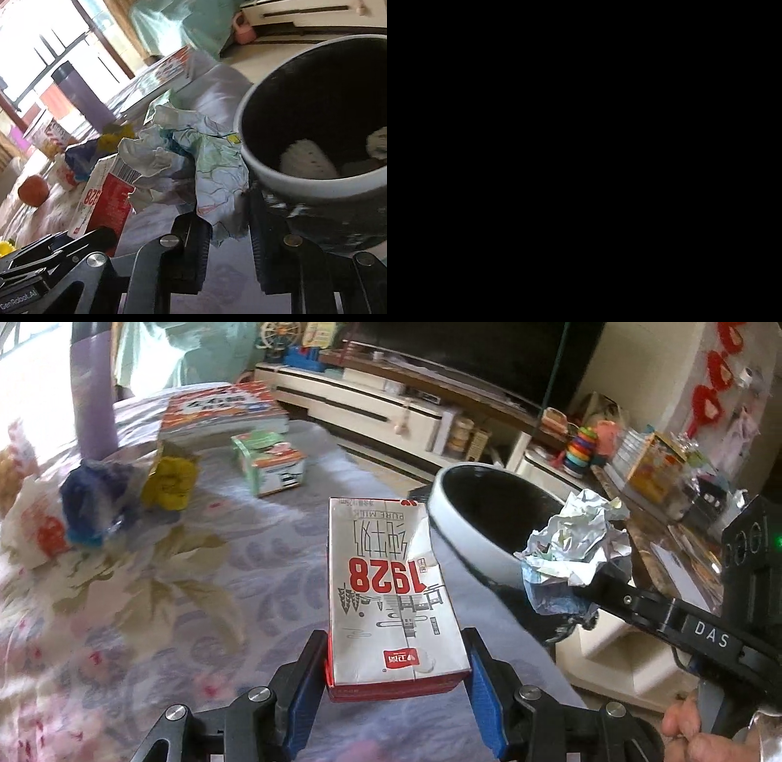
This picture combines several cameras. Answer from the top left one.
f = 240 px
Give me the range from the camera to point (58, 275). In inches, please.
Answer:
4.7 inches
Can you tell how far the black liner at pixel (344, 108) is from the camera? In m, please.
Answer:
0.242 metres
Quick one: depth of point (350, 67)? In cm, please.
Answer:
21.4 centimetres
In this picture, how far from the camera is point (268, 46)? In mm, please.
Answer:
1429 millimetres
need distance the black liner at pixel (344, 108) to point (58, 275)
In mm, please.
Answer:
315 millimetres
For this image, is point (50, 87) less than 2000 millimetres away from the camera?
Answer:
nope
